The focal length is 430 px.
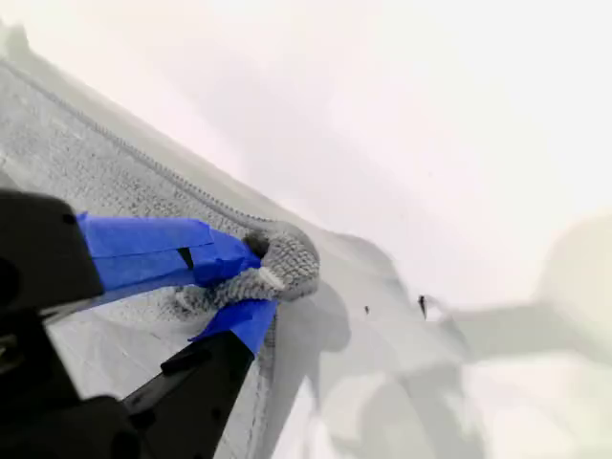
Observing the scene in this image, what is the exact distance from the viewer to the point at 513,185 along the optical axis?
13.0 centimetres

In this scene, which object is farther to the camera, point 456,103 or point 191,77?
point 191,77

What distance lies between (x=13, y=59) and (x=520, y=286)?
0.870 feet

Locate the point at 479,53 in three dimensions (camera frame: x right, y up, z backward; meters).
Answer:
(0.048, 0.050, -0.123)

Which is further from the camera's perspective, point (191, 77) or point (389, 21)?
point (191, 77)

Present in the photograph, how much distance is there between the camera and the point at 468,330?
152 mm

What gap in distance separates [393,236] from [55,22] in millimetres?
189

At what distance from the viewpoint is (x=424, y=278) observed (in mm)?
154

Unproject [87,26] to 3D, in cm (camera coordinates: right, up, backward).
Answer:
(-10.1, 9.2, -19.7)

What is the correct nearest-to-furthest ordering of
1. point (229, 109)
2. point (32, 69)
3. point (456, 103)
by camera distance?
point (456, 103)
point (229, 109)
point (32, 69)

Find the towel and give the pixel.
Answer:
[87, 163]

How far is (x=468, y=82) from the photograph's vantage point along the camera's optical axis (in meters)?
0.127

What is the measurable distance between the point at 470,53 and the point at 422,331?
0.315 ft

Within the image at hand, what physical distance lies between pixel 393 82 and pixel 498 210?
2.04 inches

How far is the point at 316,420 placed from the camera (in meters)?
0.202

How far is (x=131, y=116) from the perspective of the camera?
200mm

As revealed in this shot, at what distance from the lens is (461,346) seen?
156 millimetres

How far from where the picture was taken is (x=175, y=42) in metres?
0.175
